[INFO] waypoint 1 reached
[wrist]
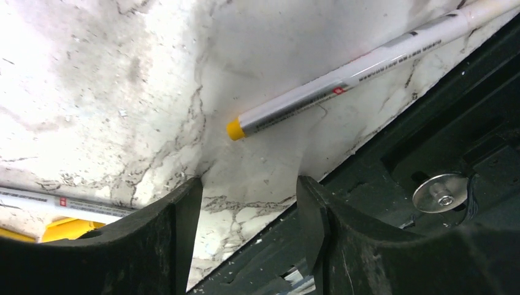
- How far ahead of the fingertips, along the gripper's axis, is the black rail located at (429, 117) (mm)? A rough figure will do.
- Approx. 9 millimetres
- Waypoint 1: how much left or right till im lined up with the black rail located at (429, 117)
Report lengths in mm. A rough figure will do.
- Right: 87 millimetres
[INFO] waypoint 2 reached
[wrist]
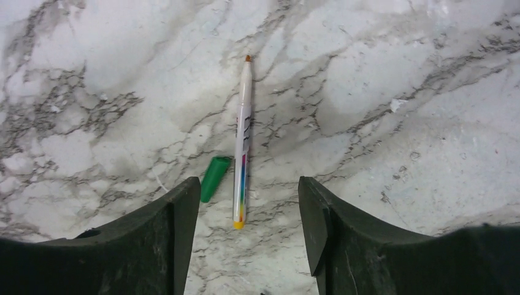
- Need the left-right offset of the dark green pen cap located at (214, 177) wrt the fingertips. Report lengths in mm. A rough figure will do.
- Left: 30 millimetres
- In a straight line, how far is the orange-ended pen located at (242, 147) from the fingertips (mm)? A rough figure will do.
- Approx. 55 millimetres
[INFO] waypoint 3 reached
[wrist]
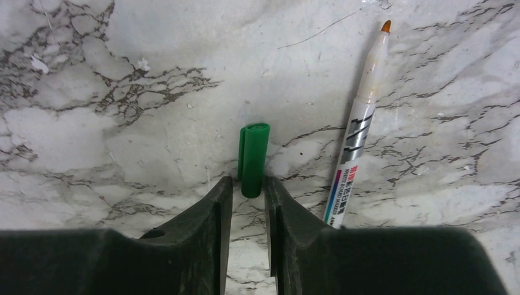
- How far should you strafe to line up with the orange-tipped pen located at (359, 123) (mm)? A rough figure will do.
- Right: 52 millimetres
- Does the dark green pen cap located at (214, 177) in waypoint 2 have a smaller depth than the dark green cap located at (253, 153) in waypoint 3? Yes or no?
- No
